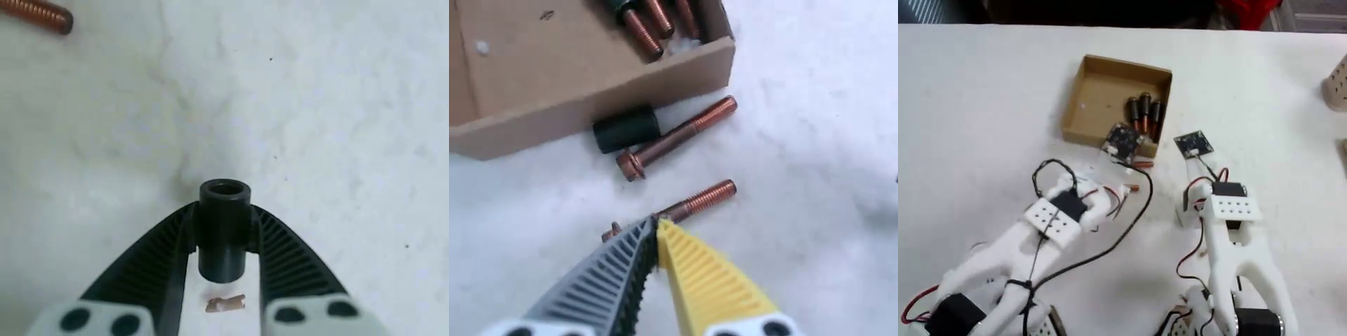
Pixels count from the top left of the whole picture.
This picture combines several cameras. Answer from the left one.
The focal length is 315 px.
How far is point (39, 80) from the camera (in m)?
0.124
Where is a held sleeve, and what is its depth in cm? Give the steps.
Position in the image: (225, 237)
Edge pixels: (224, 283), (227, 179)
Size in pixels = √((227 - 224)² + (283 - 179)²) = 104 px
True size ≈ 4.1 cm
Distance = focal length · true size / size in pixels = 315 · 4.1 / 104 = 12.4 cm
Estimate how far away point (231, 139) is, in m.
0.133
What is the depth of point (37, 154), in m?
0.132
